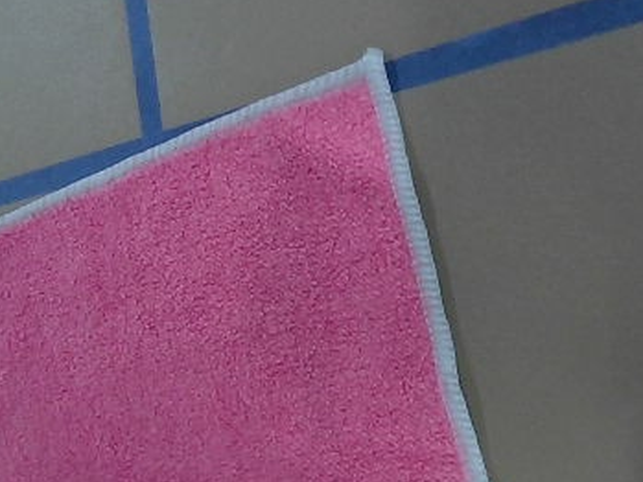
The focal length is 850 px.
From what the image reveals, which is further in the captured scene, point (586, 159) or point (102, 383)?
point (102, 383)

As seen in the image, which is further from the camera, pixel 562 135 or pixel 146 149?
pixel 146 149

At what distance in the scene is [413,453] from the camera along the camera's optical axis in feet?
0.818

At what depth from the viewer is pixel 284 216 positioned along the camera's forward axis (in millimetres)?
278

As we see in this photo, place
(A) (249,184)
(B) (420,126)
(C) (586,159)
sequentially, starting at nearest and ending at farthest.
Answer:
(C) (586,159) < (B) (420,126) < (A) (249,184)

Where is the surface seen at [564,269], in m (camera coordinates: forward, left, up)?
(0.229, -0.066, -0.008)

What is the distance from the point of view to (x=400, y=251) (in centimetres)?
25.4

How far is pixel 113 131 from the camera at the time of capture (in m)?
0.325

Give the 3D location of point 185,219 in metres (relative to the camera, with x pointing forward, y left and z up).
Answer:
(0.301, 0.047, 0.007)

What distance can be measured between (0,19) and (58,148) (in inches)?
2.52

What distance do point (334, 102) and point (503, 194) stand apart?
0.063m

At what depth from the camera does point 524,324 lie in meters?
0.235

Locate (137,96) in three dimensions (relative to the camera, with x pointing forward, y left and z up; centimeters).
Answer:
(31.9, 6.7, 5.2)

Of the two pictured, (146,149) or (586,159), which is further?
(146,149)

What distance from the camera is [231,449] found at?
0.286 m

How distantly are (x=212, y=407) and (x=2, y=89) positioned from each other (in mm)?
166

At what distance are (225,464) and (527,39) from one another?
16.7cm

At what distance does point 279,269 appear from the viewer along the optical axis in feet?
0.914

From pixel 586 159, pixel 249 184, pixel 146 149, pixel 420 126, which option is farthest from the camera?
pixel 146 149

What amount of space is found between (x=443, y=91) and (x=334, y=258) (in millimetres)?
61

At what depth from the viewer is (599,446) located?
0.728 ft

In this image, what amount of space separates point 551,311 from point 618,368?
0.077ft

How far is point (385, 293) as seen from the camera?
0.841 feet
